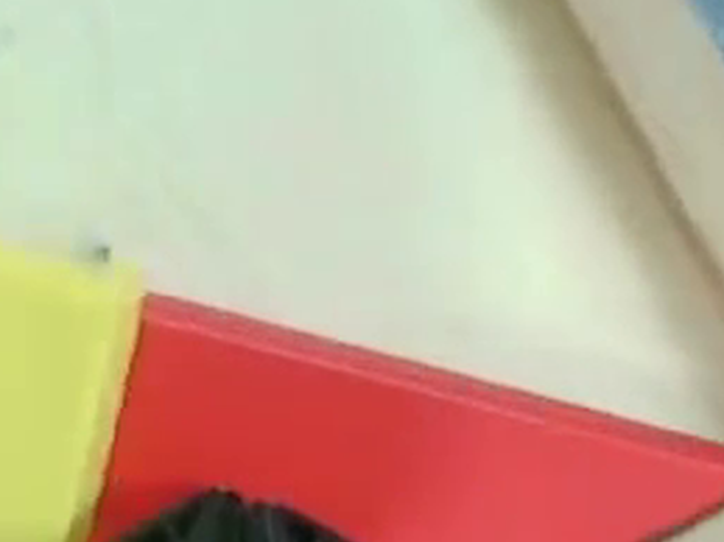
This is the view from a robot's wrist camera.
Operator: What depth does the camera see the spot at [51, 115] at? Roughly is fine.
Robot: The estimated depth of the spot at [51, 115] from the camera is 12 cm.
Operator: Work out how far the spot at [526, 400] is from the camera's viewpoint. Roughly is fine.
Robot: In this image, the depth of the spot at [526, 400] is roughly 12 cm.
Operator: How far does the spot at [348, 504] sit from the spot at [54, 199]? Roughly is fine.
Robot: The spot at [54, 199] and the spot at [348, 504] are 4 cm apart.
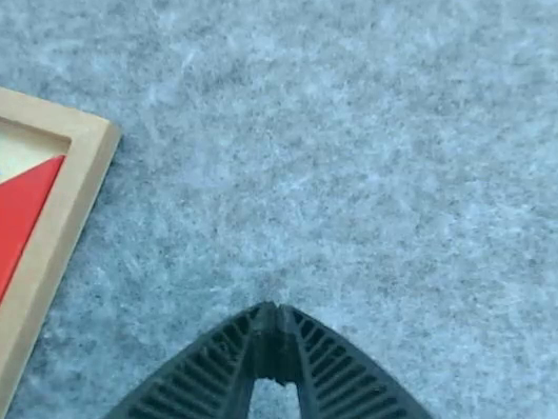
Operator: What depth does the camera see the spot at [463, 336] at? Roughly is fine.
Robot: The estimated depth of the spot at [463, 336] from the camera is 13 cm.
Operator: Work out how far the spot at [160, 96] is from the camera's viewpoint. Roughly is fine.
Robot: In this image, the depth of the spot at [160, 96] is roughly 16 cm.
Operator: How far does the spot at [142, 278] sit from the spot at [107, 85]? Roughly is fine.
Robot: The spot at [107, 85] and the spot at [142, 278] are 7 cm apart.
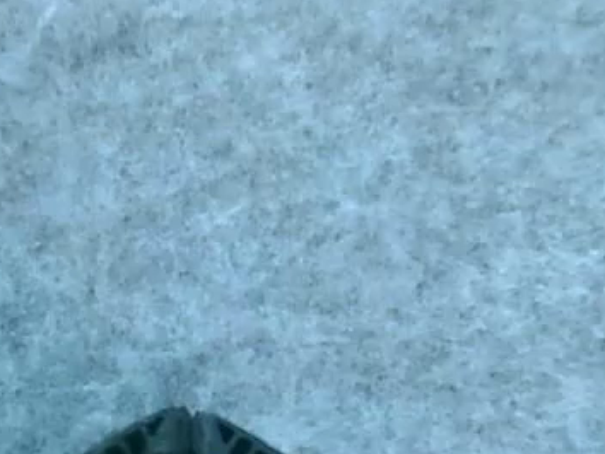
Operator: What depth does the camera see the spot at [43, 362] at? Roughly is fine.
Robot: The estimated depth of the spot at [43, 362] from the camera is 14 cm.
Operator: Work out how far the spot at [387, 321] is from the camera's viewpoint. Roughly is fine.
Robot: In this image, the depth of the spot at [387, 321] is roughly 14 cm.
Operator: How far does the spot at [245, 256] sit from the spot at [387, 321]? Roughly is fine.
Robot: The spot at [387, 321] and the spot at [245, 256] are 3 cm apart.
